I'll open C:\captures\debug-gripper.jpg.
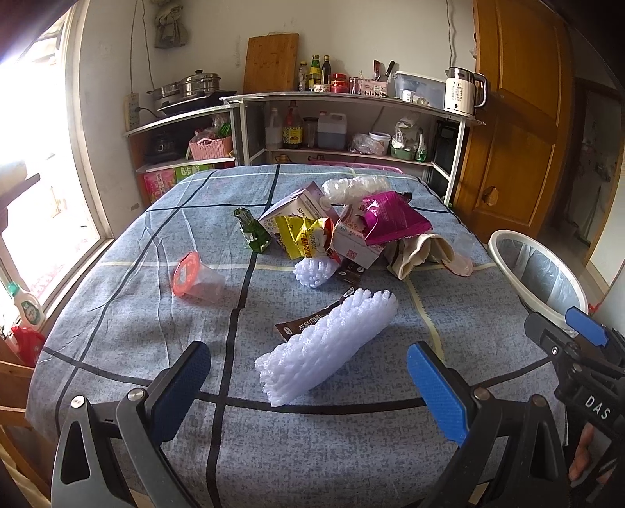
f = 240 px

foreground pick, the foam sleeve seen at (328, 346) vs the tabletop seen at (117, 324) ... the foam sleeve
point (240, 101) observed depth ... 84.1cm
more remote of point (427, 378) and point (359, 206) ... point (359, 206)
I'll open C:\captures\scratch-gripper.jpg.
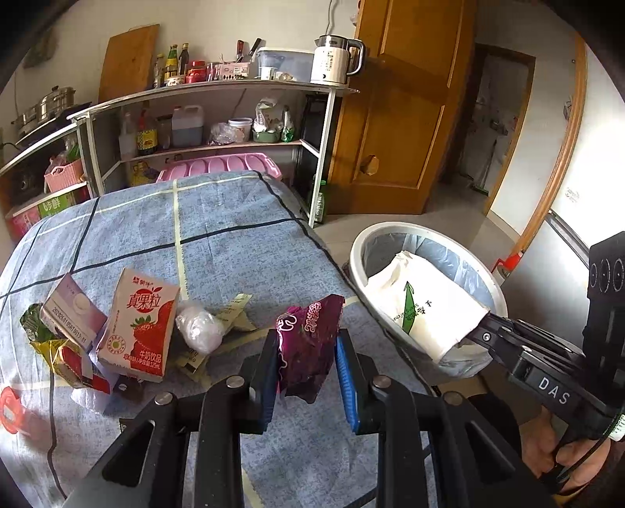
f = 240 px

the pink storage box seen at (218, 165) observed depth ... 96.4cm
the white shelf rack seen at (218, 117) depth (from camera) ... 103.1cm
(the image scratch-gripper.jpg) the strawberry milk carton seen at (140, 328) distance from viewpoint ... 13.4cm
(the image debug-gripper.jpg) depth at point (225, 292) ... 23.1cm
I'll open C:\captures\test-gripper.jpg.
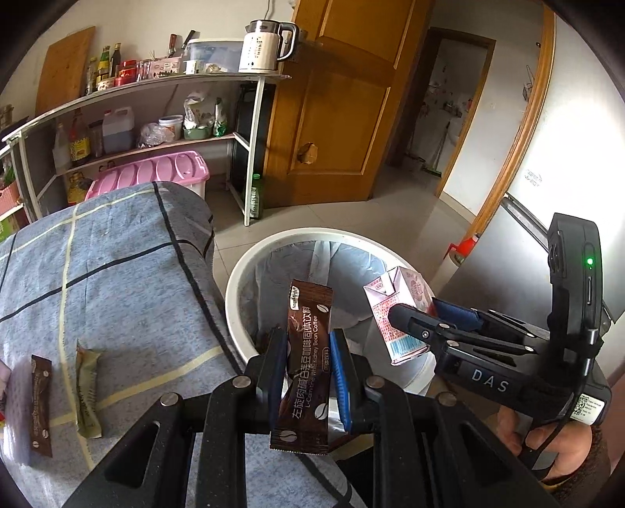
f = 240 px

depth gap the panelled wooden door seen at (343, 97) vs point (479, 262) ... 41.7cm
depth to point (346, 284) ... 37.6cm
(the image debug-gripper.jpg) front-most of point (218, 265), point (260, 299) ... point (260, 299)
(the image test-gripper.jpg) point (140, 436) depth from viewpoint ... 4.5cm
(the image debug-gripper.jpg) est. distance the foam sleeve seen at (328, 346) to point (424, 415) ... 9.0cm
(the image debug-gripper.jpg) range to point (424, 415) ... 13.4cm
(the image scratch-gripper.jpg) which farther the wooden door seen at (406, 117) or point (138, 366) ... the wooden door seen at (406, 117)
